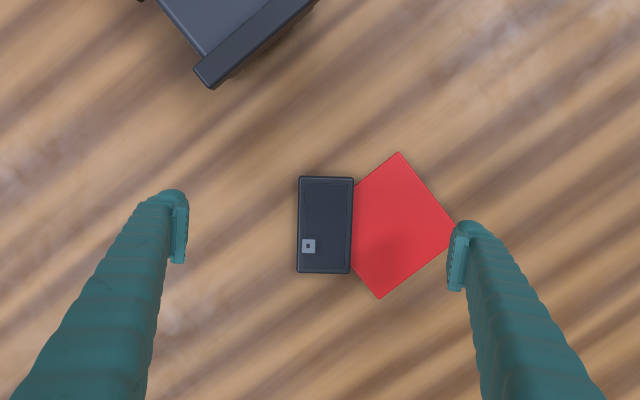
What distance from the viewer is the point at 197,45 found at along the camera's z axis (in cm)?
29.0

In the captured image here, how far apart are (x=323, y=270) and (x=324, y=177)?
0.085 m

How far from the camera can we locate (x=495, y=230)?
1.222 ft

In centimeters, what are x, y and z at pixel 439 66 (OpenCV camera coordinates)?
(10.5, -11.7, 35.1)

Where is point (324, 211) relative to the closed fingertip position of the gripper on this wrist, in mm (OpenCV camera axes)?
(5, -16, 55)

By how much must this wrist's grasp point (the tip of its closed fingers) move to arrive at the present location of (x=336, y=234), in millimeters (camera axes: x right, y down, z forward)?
(15, 4, 58)

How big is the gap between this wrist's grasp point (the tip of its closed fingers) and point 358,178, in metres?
0.085

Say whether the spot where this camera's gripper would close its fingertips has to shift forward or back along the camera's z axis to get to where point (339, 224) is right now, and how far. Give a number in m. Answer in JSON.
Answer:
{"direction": "forward", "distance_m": 0.057}

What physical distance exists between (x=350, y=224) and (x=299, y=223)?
4.6 cm

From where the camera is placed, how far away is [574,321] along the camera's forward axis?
1.265 feet

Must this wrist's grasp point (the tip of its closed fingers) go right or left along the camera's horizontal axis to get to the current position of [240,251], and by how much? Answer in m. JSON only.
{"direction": "left", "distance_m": 0.074}

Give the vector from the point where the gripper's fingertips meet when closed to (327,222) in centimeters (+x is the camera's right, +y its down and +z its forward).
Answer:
(0.7, -0.6, 5.6)

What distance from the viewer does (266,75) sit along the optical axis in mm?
351

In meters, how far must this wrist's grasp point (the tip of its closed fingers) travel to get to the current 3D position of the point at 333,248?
0.064

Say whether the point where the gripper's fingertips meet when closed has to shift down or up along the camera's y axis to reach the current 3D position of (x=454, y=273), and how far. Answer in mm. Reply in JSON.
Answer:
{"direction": "down", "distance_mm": 22}

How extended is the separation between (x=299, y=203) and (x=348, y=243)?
2.26 inches

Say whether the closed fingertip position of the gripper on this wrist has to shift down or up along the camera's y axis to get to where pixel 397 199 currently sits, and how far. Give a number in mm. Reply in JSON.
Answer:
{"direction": "up", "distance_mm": 27}

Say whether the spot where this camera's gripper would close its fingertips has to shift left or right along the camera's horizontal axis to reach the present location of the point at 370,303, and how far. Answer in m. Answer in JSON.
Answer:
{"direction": "right", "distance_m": 0.049}

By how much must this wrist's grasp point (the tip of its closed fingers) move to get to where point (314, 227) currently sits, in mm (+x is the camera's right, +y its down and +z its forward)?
(-4, -2, 57)

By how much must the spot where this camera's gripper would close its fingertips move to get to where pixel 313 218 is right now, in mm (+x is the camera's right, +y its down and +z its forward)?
(-5, -10, 56)
